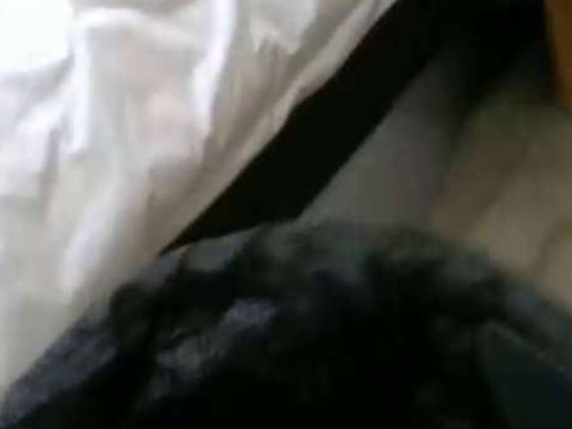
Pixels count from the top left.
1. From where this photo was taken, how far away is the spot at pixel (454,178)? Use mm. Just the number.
1118
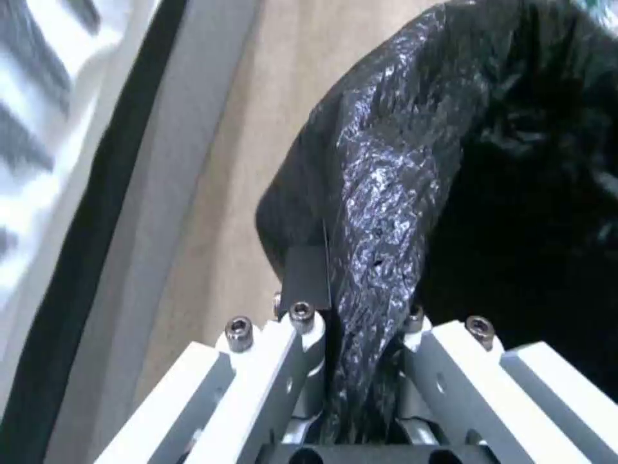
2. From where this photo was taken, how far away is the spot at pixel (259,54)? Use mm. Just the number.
779
